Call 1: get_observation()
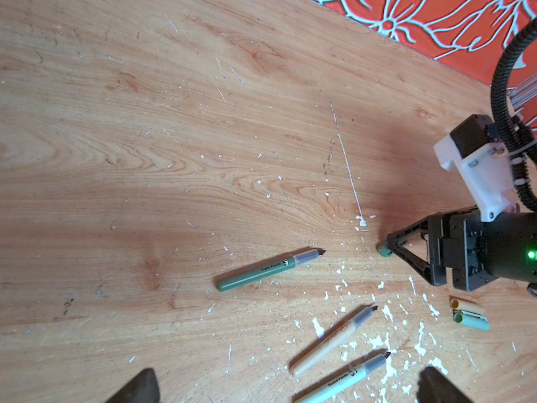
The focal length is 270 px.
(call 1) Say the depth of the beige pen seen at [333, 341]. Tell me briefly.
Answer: Depth: 0.267 m.
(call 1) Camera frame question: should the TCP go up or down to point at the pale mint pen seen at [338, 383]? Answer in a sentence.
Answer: Move the hand down.
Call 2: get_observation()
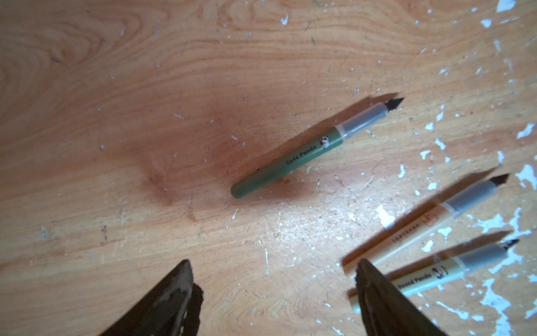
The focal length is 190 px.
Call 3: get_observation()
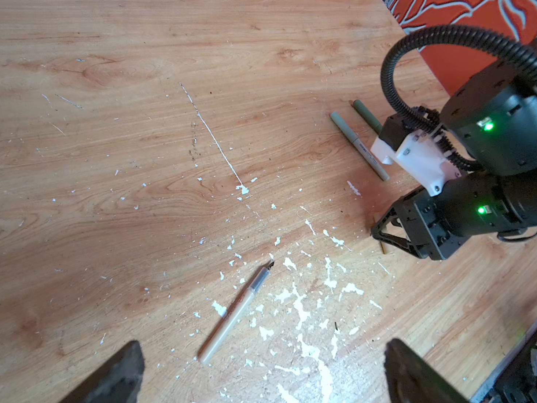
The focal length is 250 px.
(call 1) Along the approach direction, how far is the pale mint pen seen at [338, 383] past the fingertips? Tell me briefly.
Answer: The pale mint pen seen at [338, 383]: 0.106 m.
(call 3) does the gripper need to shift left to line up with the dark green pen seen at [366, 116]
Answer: no
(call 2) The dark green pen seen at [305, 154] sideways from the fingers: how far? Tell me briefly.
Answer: Should be 0.022 m to the right.
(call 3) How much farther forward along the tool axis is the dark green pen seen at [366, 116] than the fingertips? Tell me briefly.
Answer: Roughly 0.400 m ahead of the tips.
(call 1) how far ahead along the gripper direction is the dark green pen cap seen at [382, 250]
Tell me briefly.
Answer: Approximately 0.228 m.
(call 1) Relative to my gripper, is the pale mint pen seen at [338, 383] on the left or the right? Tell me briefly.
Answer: Right, as far as I can tell.
